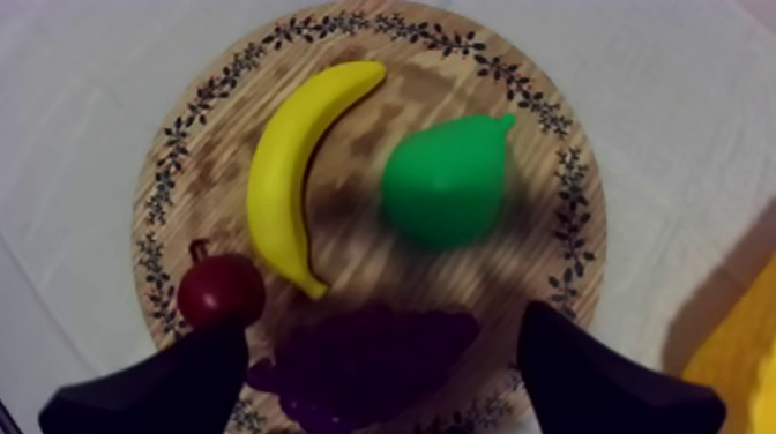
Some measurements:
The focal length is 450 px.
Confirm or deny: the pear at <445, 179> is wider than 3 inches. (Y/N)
N.
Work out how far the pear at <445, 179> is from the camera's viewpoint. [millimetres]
223 millimetres.
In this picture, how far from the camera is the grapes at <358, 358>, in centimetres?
Roughly 21.9 centimetres.
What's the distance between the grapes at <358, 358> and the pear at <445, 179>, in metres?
Somewhere around 0.100 metres.
